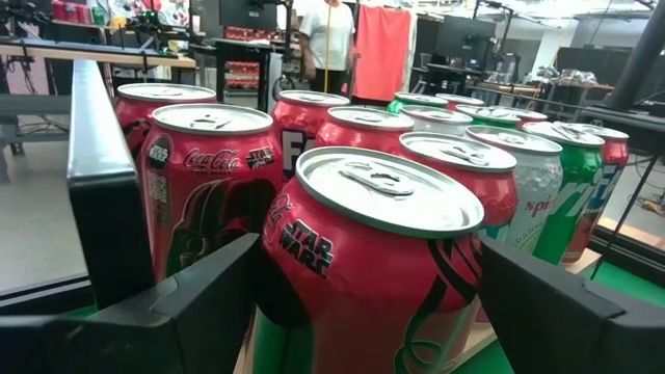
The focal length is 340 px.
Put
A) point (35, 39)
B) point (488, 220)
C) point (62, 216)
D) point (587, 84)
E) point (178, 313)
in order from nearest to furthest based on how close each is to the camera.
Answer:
1. point (178, 313)
2. point (488, 220)
3. point (62, 216)
4. point (35, 39)
5. point (587, 84)

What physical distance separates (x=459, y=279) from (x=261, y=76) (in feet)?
11.147

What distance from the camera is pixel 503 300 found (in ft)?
0.284

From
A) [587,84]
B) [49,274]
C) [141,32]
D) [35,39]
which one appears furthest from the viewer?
[587,84]

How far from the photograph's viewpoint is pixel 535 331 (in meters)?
0.075

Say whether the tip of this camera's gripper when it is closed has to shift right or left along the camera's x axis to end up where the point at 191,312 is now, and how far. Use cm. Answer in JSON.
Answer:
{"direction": "left", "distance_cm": 3.7}

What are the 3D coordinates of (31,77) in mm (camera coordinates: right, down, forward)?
(-2227, -824, 2440)

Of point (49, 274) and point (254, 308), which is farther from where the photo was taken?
point (49, 274)

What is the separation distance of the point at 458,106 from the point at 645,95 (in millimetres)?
801

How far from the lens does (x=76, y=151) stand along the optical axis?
6.5 cm

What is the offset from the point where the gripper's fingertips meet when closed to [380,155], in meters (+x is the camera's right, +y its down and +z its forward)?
(0.006, -0.031, 0.007)

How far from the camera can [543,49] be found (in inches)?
182.96

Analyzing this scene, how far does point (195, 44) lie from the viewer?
2.859 m

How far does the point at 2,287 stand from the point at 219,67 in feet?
7.382

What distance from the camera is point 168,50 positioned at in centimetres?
252.3

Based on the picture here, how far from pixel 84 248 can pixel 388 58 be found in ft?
18.730

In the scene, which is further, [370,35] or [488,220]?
[370,35]

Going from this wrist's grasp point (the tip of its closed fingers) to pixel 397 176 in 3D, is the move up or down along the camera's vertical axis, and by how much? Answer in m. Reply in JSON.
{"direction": "up", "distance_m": 0.023}

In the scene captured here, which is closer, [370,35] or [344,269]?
[344,269]

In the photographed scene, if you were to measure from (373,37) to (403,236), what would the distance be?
5.585m

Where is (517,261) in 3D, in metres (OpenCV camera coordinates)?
(0.046, 0.018, 0.084)

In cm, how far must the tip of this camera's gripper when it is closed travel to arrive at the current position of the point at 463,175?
5.5

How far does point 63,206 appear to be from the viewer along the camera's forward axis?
1951 mm

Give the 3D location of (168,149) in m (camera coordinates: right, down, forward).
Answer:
(-0.067, -0.016, 0.135)

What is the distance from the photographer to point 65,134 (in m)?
2.391

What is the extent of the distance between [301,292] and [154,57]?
8.753 feet

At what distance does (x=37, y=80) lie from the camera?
2582mm
